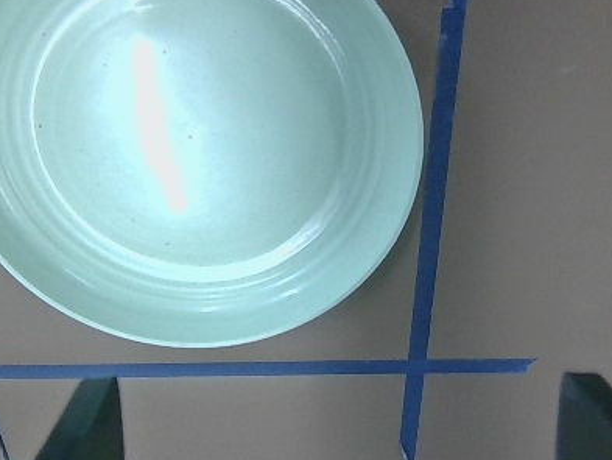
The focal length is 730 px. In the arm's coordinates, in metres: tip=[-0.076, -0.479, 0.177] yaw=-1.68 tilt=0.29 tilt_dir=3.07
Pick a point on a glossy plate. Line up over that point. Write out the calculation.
Glossy plate: at (182, 117)
Going straight down, the gripper lands at: (315, 114)
Gap right in the picture ≈ -0.056 m
Gap up in the picture ≈ 0.001 m
Picture right, in the arm's axes = (cos(yaw), sin(yaw)) = (cos(-1.68), sin(-1.68)) = (-0.109, -0.994)
Picture up, in the arm's axes = (-sin(yaw), cos(yaw)) = (0.994, -0.109)
Move = gap right × picture right + gap up × picture up = -0.056 × (-0.109, -0.994) + 0.001 × (0.994, -0.109) = (0.007, 0.056) m
New position = tip + move = (-0.076, -0.479) + (0.007, 0.056) = (-0.069, -0.423) m
Distance to move = √(0.007² + 0.056²) = 0.056 m
Lined up before moving (within 0.02 m)? 0.056 ≥ 0.02, so no
